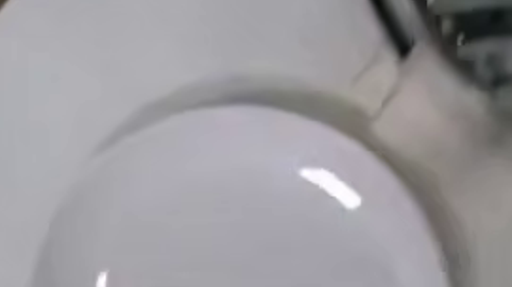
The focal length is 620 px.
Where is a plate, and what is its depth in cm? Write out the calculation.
Position in the image: (238, 208)
Endpoints: (36, 280), (429, 225)
Size in pixels = √((429 - 36)² + (280 - 225)²) = 397 px
Physical size ≈ 29.2 cm
Depth = focal length × physical size / size in pixels = 620 × 29.2 / 397 = 45.6 cm
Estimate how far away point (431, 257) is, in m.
0.45
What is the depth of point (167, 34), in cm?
46.5
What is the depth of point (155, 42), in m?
0.47
